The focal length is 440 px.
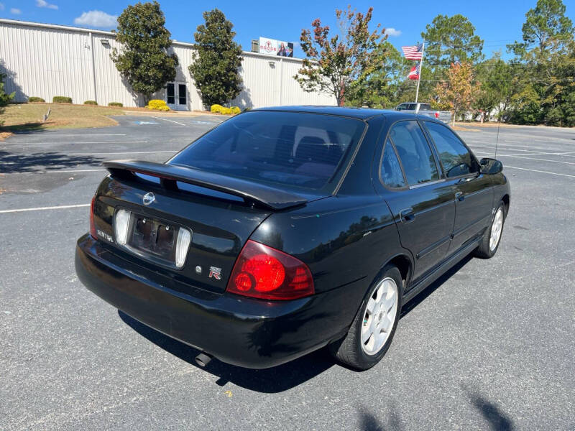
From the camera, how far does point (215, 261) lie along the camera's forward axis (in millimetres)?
2178

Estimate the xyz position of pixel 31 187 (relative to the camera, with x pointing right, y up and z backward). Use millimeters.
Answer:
(-4418, 478, -7531)

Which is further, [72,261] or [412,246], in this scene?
[72,261]

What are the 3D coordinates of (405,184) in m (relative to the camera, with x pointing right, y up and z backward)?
(0.83, 0.22, -3.06)

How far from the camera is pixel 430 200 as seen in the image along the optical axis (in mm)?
3234

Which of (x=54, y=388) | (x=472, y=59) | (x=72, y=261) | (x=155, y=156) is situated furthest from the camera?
(x=472, y=59)

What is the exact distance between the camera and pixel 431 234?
3.27 metres

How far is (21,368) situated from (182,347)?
950 mm

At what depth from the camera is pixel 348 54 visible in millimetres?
31500

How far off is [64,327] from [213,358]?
49.5 inches

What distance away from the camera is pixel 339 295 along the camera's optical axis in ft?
7.66

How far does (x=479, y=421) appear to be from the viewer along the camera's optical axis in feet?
7.86

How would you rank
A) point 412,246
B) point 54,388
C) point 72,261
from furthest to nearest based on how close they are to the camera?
point 72,261 → point 412,246 → point 54,388

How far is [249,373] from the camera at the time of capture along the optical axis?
2738 millimetres

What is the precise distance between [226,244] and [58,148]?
498 inches

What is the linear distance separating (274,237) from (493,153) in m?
17.9

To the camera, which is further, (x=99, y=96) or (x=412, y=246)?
(x=99, y=96)

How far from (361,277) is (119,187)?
5.14 feet

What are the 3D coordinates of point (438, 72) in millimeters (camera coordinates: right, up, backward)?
(21979, 20726, -63281)

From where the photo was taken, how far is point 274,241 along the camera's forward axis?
2.08 m

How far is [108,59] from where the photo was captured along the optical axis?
3522 cm

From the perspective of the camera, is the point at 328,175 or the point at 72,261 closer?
the point at 328,175

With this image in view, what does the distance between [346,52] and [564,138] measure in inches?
723
